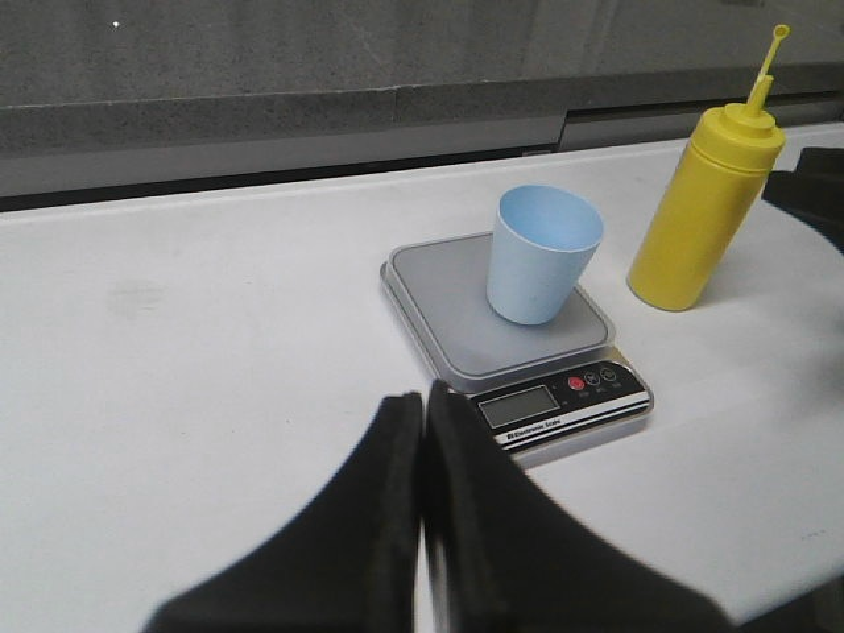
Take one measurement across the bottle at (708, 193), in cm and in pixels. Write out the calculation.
True span ≈ 20.4 cm
Edge pixels: (649, 304), (772, 76)
Span in the image = √((772 − 649)² + (304 − 76)²) = 259 px
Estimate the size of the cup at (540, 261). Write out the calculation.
True span ≈ 10.0 cm
Edge pixels: (527, 324), (557, 188)
Span in the image = √((557 − 527)² + (324 − 188)²) = 139 px
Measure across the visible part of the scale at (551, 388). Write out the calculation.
True span ≈ 20.7 cm
Edge pixels: (427, 243), (608, 440)
Span in the image = √((608 − 427)² + (440 − 243)²) = 268 px
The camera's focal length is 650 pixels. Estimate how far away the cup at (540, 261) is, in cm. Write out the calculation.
Distance = focal length × true span ÷ span in the image = 650 × 10.0 ÷ 139 = 46.8 cm
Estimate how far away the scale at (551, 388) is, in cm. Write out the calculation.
Distance = focal length × true span ÷ span in the image = 650 × 20.7 ÷ 268 = 50.2 cm
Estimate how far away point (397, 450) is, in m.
0.101
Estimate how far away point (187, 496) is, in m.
0.387
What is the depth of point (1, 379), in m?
0.430
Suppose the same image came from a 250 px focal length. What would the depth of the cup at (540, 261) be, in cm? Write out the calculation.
Distance = focal length × true span ÷ span in the image = 250 × 10.0 ÷ 139 = 18.0 cm
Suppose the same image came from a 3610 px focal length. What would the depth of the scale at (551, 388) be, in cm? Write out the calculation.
Distance = focal length × true span ÷ span in the image = 3610 × 20.7 ÷ 268 = 278.8 cm
